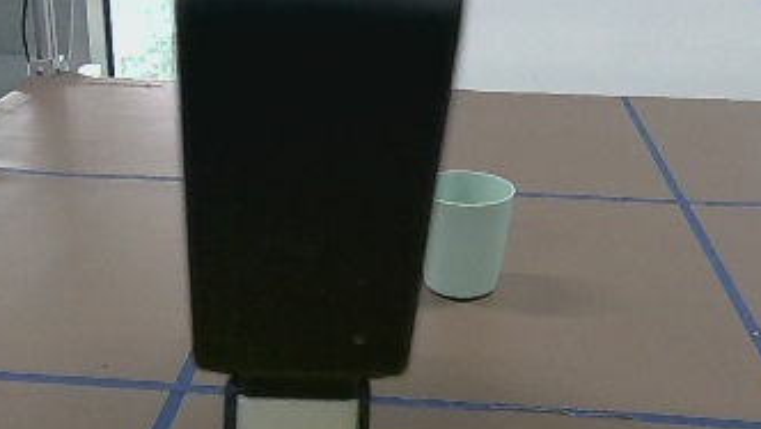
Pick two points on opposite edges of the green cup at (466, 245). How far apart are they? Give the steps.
Actual size ≈ 10.5 cm
Opposite edges: (457, 298), (479, 172)
Size in pixels = sqrt((479 - 457)^2 + (298 - 172)^2) = 128 px
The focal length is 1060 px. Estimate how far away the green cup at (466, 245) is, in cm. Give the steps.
Depth = focal length * actual size / size in pixels = 1060 * 10.5 / 128 = 87.0 cm
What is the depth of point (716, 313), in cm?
81.4
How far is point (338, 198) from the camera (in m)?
0.110
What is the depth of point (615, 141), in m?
1.223
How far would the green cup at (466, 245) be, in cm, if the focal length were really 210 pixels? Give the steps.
Depth = focal length * actual size / size in pixels = 210 * 10.5 / 128 = 17.2 cm
